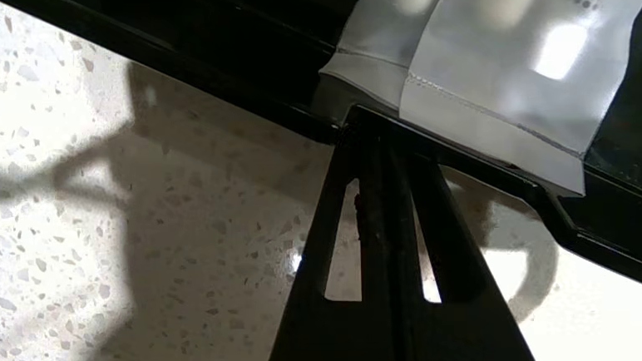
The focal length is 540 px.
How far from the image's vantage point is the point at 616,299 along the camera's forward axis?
0.546 ft

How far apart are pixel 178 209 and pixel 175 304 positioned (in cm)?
3.6

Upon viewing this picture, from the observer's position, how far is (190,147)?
15.5 centimetres

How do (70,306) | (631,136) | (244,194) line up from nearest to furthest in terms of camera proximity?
(631,136)
(244,194)
(70,306)

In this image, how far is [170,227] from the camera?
6.58 inches

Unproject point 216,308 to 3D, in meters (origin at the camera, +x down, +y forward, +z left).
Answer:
(0.042, 0.179, 0.034)

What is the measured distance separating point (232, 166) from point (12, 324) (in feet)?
0.337

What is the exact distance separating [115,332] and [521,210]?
0.139 metres

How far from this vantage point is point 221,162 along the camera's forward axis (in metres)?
0.157

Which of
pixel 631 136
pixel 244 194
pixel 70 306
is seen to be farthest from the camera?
pixel 70 306

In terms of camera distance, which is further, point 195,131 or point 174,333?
point 174,333

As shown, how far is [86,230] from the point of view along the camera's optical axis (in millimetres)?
170

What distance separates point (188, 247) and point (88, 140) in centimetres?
4.3

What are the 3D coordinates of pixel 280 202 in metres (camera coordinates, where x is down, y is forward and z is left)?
(0.006, 0.160, 0.012)

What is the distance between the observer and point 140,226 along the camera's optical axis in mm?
168

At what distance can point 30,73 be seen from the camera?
0.491ft

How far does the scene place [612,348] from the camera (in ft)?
0.569

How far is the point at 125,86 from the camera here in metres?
0.149

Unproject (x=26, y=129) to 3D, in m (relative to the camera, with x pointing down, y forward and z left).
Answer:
(-0.015, 0.157, 0.085)

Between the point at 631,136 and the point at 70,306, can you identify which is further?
the point at 70,306

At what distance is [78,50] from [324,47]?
0.067 m

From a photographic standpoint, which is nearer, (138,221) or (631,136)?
(631,136)
